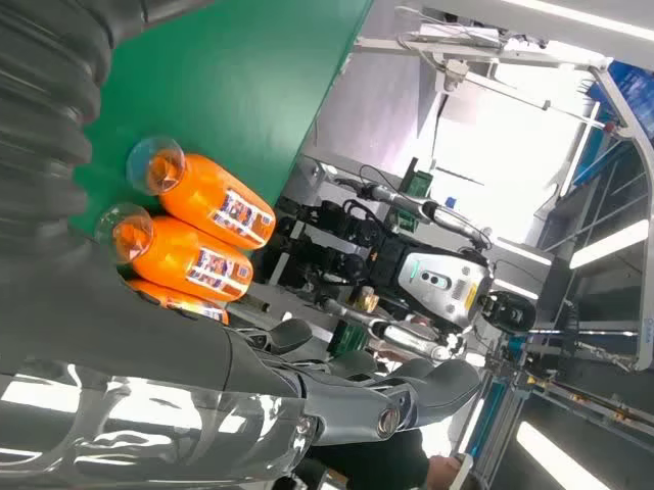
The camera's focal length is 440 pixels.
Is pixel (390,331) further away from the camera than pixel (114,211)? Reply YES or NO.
YES
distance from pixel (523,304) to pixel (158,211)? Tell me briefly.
About 175.5 cm, straight-line.
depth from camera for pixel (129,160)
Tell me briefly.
43.7 cm or so.
